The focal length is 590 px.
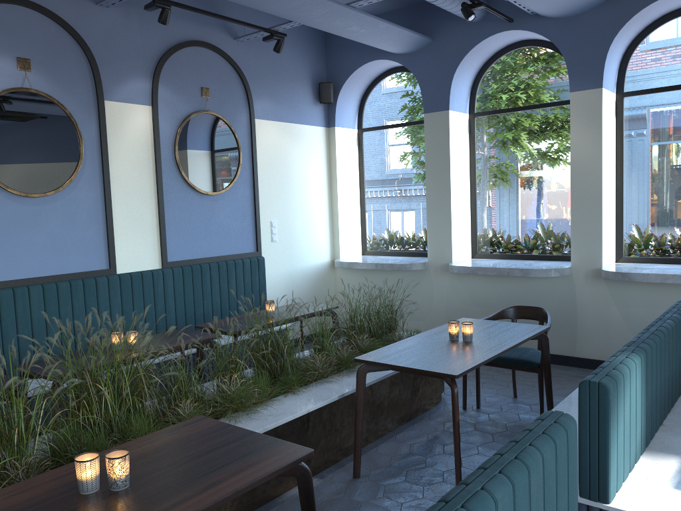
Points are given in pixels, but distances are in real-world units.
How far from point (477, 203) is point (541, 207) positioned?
2.50ft

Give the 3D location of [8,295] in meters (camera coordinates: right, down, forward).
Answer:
(-2.54, 0.31, 4.51)

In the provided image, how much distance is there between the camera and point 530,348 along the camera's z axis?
4735 mm

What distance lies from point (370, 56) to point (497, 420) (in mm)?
4510

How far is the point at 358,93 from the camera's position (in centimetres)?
764

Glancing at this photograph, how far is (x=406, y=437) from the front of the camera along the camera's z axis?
4.26 metres

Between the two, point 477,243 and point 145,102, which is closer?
point 145,102

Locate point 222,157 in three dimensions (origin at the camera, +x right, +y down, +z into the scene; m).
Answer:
(-1.24, -1.03, 6.19)

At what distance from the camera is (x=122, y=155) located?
5.31 metres

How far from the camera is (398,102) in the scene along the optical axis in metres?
7.44

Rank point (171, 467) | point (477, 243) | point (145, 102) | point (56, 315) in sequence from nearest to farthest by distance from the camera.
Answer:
point (171, 467) < point (56, 315) < point (145, 102) < point (477, 243)

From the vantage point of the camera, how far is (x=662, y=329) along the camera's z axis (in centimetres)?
322

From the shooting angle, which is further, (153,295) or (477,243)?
(477,243)

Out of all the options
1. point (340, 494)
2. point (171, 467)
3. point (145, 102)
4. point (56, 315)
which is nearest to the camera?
point (171, 467)

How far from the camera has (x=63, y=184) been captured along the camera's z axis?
192 inches

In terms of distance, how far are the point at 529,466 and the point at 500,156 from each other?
5.44 meters

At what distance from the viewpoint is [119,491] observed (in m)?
1.99

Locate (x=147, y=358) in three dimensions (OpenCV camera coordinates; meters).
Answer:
(-1.03, 0.55, 3.15)

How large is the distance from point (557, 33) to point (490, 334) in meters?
3.29

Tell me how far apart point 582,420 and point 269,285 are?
476 cm

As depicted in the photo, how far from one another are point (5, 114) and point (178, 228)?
5.90ft

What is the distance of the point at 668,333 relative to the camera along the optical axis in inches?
127

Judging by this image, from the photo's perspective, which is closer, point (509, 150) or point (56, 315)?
point (56, 315)
